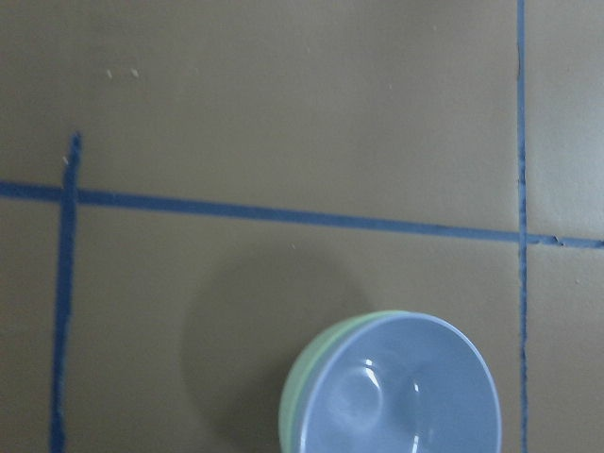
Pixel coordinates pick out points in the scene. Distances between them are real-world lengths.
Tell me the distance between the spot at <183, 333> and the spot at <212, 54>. 19.7 centimetres
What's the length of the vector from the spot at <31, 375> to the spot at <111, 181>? 12.7 centimetres
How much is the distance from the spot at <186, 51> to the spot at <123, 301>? 17.6 centimetres
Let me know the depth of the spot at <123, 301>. 28.3 centimetres
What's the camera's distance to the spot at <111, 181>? 28.4 centimetres
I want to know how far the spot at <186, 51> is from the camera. 30.6 centimetres
